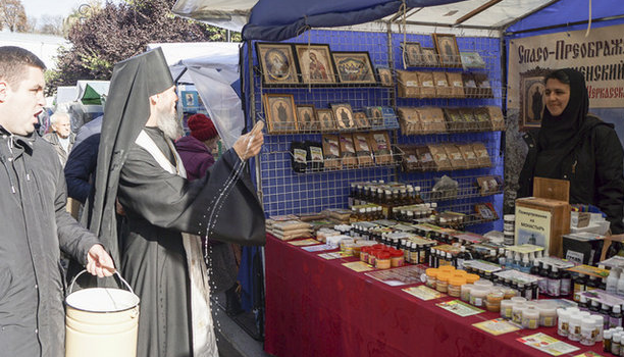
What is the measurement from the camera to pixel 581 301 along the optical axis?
7.64 feet

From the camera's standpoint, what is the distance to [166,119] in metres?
3.01

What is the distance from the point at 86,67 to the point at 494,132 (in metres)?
27.6

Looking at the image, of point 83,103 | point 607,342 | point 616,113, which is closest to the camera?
point 607,342

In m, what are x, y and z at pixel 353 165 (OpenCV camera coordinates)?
(0.39, -0.12, 5.01)

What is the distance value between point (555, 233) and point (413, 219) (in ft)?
4.45

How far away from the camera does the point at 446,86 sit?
5.44m

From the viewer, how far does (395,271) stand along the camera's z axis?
3.23 meters

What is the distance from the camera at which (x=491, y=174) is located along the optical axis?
612cm

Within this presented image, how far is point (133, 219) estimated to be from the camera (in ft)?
9.35

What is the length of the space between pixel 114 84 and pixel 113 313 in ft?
4.11

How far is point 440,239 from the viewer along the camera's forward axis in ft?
11.6

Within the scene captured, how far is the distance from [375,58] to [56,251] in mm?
3876

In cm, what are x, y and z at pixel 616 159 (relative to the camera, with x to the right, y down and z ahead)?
(234, -14, 411)

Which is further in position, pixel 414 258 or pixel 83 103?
pixel 83 103

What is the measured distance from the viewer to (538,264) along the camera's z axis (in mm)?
2779

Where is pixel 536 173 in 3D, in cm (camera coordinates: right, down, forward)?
(190, -4, 452)

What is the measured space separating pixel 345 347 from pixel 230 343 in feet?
6.41

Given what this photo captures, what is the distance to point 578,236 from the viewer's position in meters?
3.00

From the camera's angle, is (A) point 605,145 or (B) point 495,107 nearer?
(A) point 605,145

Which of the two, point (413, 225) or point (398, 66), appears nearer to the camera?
point (413, 225)

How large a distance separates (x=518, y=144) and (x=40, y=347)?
17.1 ft

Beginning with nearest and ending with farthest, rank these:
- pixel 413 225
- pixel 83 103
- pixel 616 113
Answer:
pixel 413 225 → pixel 616 113 → pixel 83 103
